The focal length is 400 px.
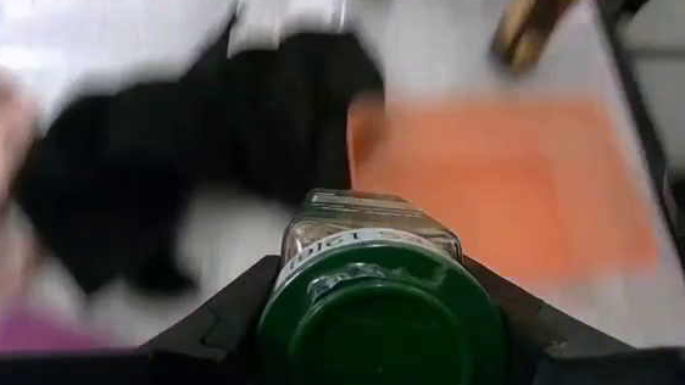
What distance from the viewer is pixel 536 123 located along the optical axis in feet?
1.029

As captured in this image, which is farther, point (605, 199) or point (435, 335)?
point (605, 199)

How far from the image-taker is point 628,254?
1.017 ft

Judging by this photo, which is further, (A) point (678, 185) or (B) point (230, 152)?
(A) point (678, 185)

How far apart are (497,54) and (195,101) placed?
270 mm

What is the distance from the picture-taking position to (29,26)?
0.380m

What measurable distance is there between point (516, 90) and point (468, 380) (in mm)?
364

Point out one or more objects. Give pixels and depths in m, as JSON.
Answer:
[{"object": "black cloth", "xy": [178, 167], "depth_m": 0.268}, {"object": "green lid", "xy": [379, 338], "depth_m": 0.064}]

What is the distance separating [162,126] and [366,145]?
0.496ft

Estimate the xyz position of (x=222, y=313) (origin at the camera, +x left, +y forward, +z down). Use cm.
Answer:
(2.1, 6.8, 2.1)

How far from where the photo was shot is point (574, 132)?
1.003 feet

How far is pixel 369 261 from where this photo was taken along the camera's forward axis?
0.068 metres

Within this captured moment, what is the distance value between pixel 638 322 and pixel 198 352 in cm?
34.4

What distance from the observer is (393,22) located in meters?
0.405

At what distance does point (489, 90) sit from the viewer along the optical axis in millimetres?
374

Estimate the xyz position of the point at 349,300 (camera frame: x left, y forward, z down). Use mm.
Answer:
(-1, 63, 17)

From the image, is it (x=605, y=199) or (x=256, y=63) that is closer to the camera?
(x=605, y=199)

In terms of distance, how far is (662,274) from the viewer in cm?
30.9
